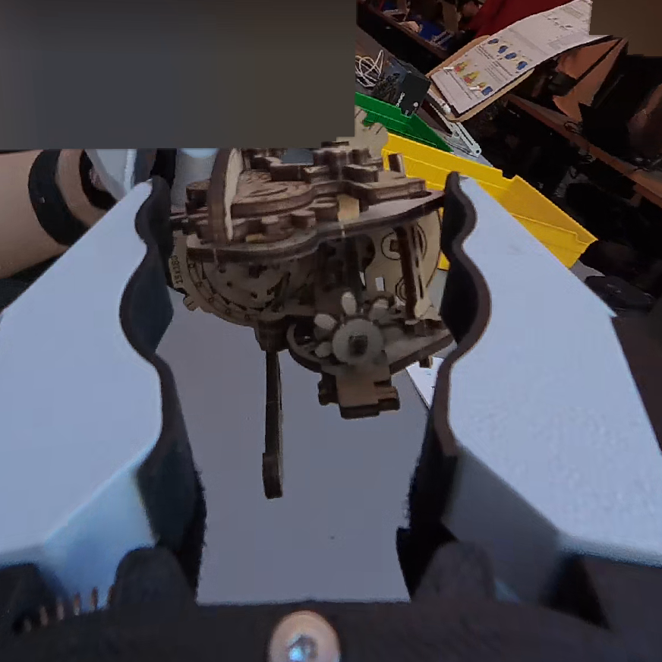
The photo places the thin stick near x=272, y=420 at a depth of 16.4 cm.
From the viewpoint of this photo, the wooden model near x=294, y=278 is 13.6 cm away.
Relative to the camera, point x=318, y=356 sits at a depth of 14.5 cm.
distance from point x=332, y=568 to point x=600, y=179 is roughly 275.3 cm
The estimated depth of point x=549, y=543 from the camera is 6.8 cm.
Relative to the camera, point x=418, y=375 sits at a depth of 56.3 cm.
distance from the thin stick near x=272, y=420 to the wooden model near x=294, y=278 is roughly 4.4 cm
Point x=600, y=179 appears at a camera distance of 269.9 cm.
